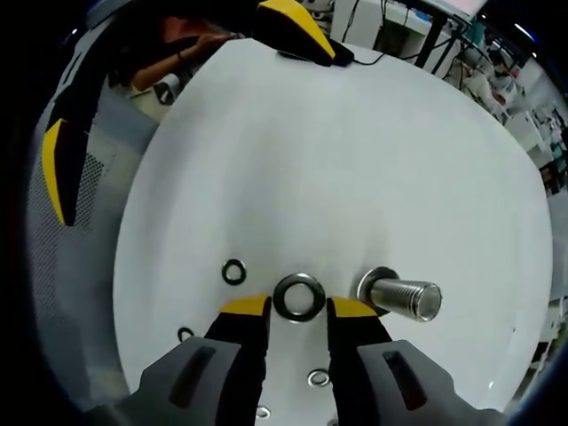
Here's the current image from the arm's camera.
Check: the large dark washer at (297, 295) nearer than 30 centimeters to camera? yes
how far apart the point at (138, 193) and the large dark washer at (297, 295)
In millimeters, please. 181 millimeters
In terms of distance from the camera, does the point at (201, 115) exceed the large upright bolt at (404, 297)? yes
